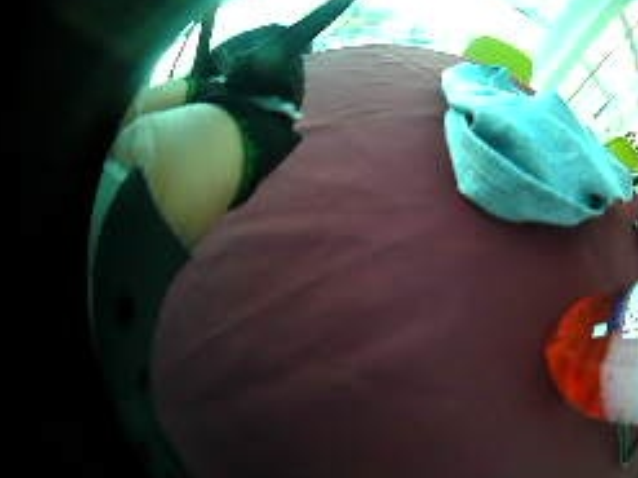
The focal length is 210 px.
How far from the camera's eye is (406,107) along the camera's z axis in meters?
0.204

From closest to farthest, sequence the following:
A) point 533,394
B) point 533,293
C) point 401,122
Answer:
point 533,394 < point 533,293 < point 401,122

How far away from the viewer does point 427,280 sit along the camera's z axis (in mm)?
104

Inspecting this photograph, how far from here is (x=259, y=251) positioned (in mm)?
138

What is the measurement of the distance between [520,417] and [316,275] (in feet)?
0.492

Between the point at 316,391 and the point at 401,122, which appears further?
the point at 401,122

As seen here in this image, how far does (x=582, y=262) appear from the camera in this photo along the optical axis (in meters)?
0.072

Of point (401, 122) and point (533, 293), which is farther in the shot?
point (401, 122)

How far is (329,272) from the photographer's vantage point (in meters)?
0.120

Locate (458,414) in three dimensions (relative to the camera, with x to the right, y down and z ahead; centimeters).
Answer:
(5.9, 9.2, 6.6)

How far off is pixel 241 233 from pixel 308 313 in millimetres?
75

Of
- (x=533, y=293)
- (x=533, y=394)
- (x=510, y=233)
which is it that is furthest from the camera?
(x=510, y=233)

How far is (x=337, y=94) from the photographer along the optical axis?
0.244 metres

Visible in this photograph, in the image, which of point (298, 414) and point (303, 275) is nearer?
point (298, 414)

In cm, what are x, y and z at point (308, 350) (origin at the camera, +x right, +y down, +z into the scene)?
(-1.0, 5.5, 10.2)

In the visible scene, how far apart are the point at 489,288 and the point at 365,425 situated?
0.106 metres

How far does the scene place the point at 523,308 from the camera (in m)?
0.079

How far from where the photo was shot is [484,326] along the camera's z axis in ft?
0.272

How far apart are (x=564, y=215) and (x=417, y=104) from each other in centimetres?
20.5

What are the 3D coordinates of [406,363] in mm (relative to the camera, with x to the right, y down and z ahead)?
(38, 62, 87)

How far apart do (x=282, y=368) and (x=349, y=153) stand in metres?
0.158

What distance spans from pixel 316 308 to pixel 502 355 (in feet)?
0.357

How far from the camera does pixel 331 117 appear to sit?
0.683ft
